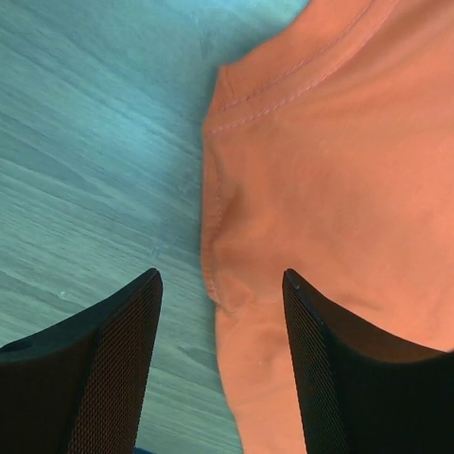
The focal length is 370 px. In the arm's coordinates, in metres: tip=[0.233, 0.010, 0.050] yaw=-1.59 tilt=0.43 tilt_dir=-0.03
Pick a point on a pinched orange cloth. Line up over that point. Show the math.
Pinched orange cloth: at (370, 137)
Where the gripper would land: (223, 230)
Gap right in the image: about 0.067 m
Gap up in the image: about 0.045 m
Image right, in the arm's axes = (cos(yaw), sin(yaw)) = (cos(-1.59), sin(-1.59)) = (-0.019, -1.000)
Image up, in the arm's axes = (-sin(yaw), cos(yaw)) = (1.000, -0.019)
Move = gap right * image right + gap up * image up = 0.067 * (-0.019, -1.000) + 0.045 * (1.000, -0.019) = (0.044, -0.068) m
New position = tip + move = (0.233, 0.010) + (0.044, -0.068) = (0.277, -0.058) m
Distance to move = sqrt(0.044^2 + (-0.068)^2) = 0.081 m
Already lined up (within 0.02 m)? 0.081 >= 0.02, so no
